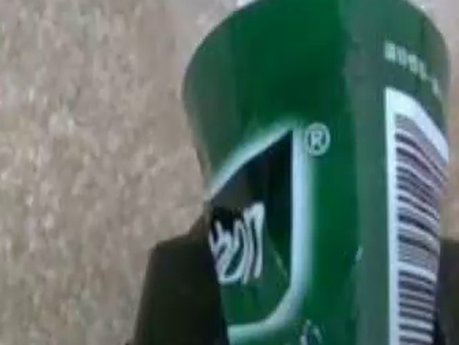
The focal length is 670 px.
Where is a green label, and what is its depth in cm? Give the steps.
Location: (319, 87)
Edges: (220, 291), (433, 295)
Span in pixels = sqrt((433 - 220)**2 + (295 - 291)**2) = 213 px
True span ~ 3.3 cm
Depth = focal length * true span / span in pixels = 670 * 3.3 / 213 = 10.4 cm
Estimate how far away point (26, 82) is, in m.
0.180
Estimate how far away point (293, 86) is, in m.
0.103
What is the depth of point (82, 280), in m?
0.166
